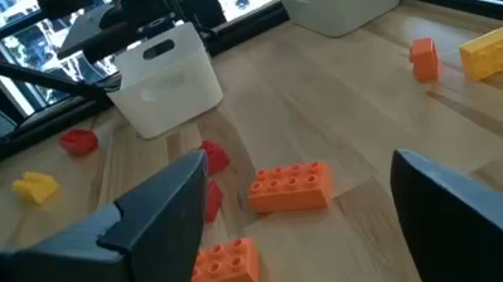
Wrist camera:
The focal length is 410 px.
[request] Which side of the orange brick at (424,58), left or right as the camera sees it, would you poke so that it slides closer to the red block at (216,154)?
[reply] right
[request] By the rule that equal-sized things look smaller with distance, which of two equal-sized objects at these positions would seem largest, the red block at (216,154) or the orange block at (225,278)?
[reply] the orange block
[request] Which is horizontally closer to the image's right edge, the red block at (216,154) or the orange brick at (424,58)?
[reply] the orange brick
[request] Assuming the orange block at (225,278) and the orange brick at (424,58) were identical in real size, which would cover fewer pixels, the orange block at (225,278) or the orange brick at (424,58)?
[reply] the orange brick
